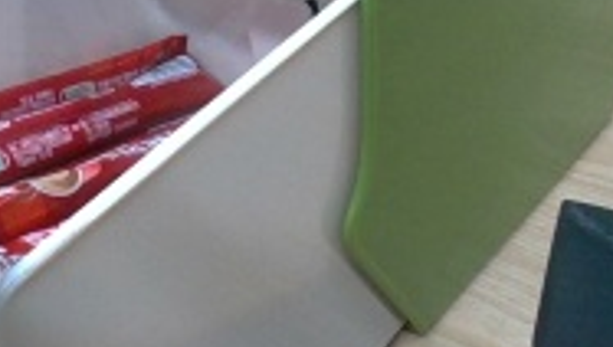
Distance from camera: which is greater, the spot at [385, 325] or the spot at [257, 191]?
the spot at [385, 325]
Distance from camera: which is greater, the spot at [254, 289] or the spot at [198, 18]?
the spot at [198, 18]
Give the depth of the spot at [503, 184] relative to the camera. A rough figure will do.
21 centimeters
Compute the depth of the spot at [572, 57] in camera coordinates. A rough figure will do.
21 centimeters
